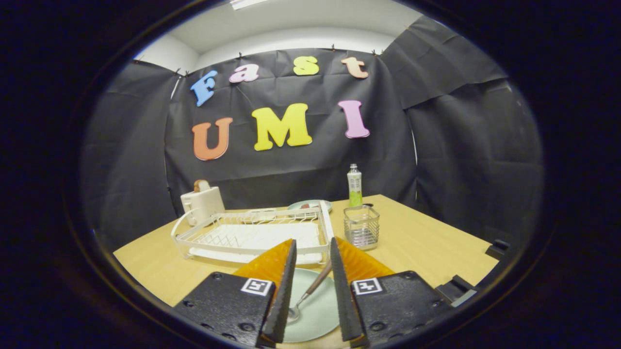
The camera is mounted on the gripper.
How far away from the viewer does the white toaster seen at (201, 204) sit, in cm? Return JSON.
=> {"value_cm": 50.9}
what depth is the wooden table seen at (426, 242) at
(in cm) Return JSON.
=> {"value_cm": 27.9}
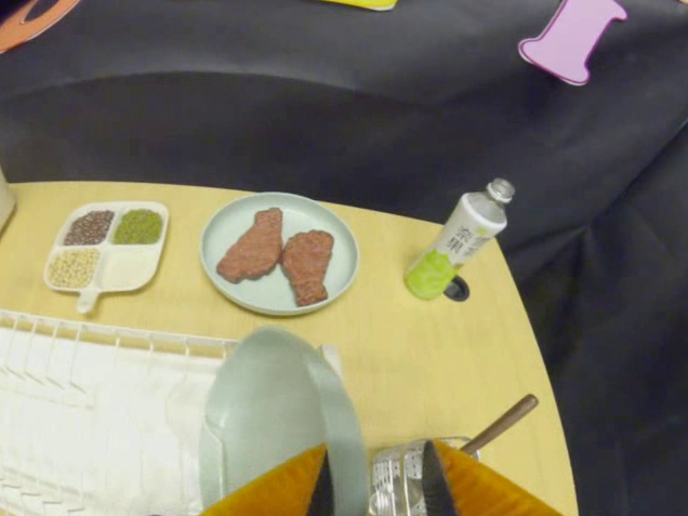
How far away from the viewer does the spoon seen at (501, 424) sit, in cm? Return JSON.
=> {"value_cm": 22.8}
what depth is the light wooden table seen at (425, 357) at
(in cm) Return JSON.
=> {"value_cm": 42.1}
